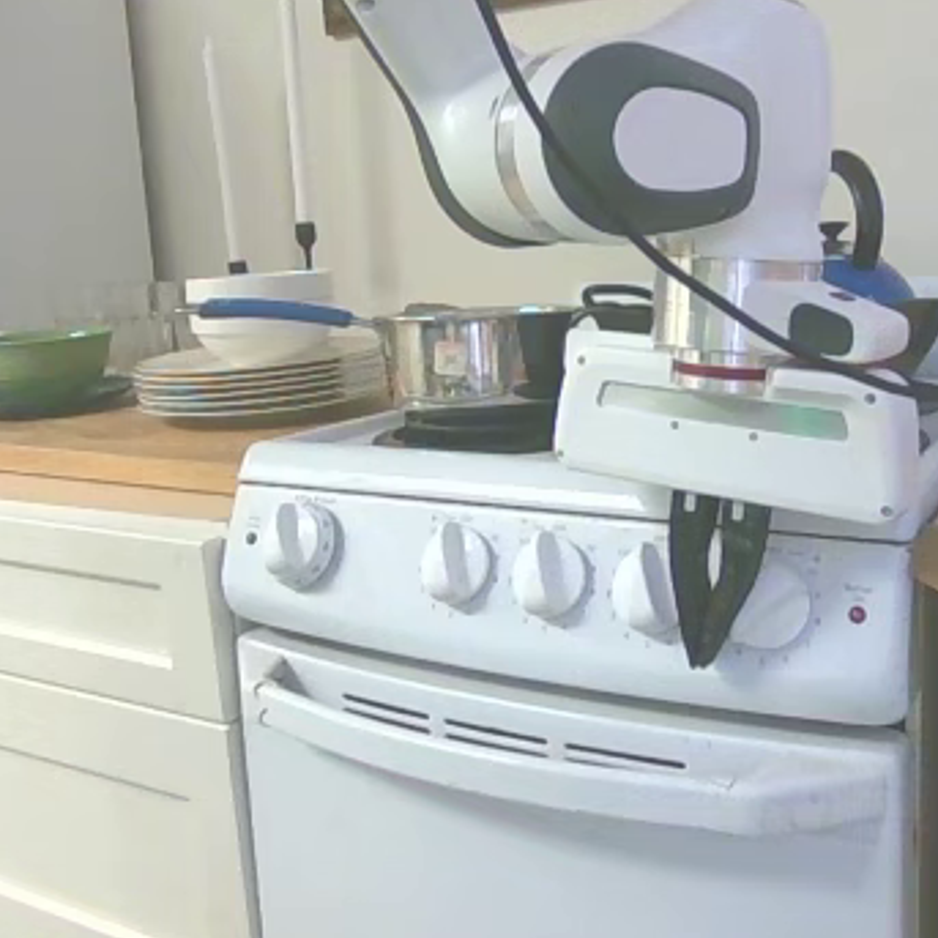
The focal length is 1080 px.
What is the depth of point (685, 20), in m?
0.508
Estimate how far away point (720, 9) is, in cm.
51.3
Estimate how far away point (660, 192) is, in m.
0.473
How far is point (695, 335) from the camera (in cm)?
53.5
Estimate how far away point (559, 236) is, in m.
0.512
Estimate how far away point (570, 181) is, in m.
0.468
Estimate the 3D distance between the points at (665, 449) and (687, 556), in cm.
5.9
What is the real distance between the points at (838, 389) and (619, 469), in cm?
13.6
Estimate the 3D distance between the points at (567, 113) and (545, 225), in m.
0.062
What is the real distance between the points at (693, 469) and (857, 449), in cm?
8.9
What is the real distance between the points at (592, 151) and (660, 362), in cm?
15.0
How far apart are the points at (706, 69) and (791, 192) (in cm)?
7.7
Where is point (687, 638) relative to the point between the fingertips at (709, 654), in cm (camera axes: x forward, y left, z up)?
-0.6, 1.3, 1.0
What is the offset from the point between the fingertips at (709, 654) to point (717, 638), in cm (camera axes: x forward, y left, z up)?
-1.6, -0.3, 1.3
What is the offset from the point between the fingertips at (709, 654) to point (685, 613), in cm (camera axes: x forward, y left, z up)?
-0.6, 1.4, 2.4
